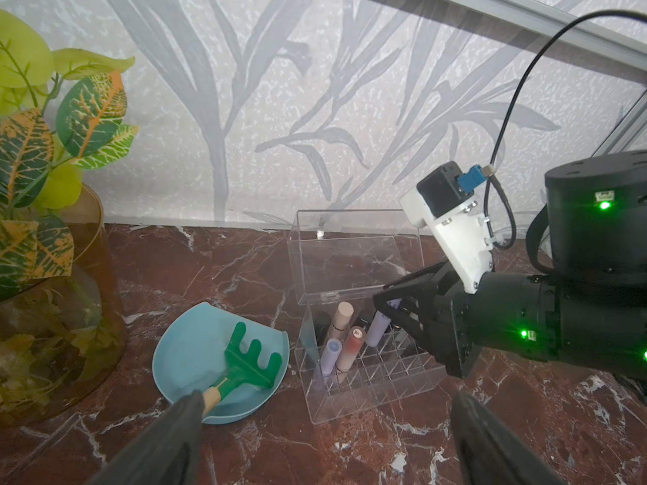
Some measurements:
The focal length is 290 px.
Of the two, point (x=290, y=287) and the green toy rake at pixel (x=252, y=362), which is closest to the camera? the green toy rake at pixel (x=252, y=362)
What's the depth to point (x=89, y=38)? 14.2 inches
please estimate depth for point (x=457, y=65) 19.1 inches
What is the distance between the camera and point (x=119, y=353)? 12.9 inches
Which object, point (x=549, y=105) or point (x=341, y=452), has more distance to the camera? point (x=549, y=105)
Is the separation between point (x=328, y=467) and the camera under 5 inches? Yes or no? no
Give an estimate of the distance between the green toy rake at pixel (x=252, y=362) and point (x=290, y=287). 5.5 inches
